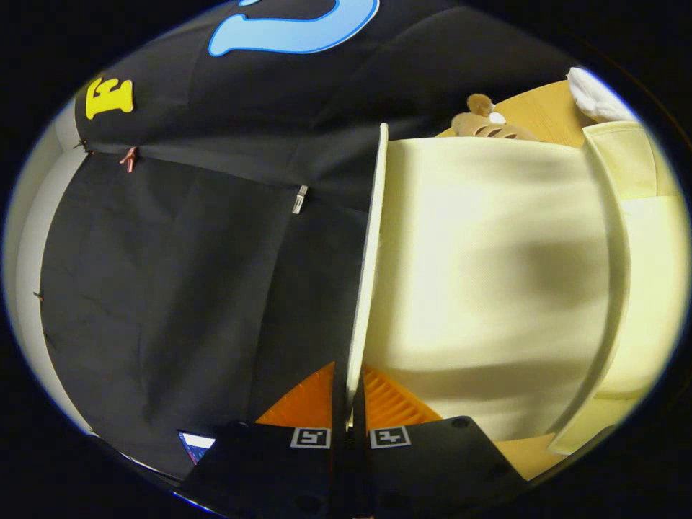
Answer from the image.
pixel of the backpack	Not in the image
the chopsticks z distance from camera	No chopsticks in this image
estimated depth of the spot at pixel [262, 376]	61.4 centimeters
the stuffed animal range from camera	32.3 centimeters
